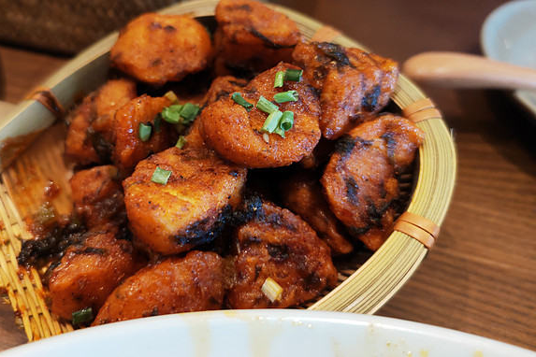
Q1. How long is the fried chicken piece at column 370, row 175 at its longest point? Reply in plain English.
A1. It comes to about 1.9 inches.

